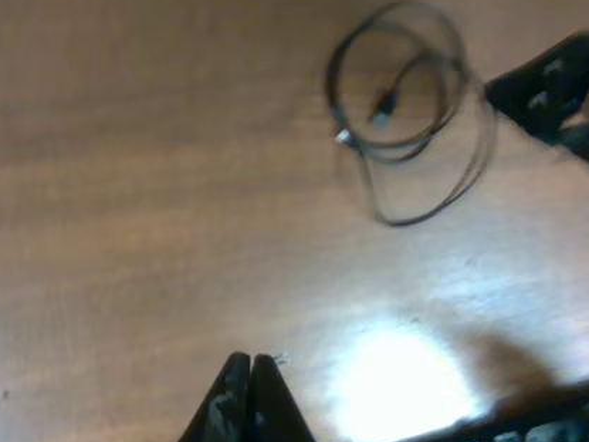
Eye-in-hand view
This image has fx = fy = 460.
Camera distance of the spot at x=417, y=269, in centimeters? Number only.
44.8

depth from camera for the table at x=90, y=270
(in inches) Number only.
13.8

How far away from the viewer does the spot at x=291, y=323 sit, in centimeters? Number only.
41.1

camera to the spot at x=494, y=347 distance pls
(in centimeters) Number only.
48.8

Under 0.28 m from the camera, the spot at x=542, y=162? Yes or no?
No.

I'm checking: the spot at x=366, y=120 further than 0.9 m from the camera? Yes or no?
No.

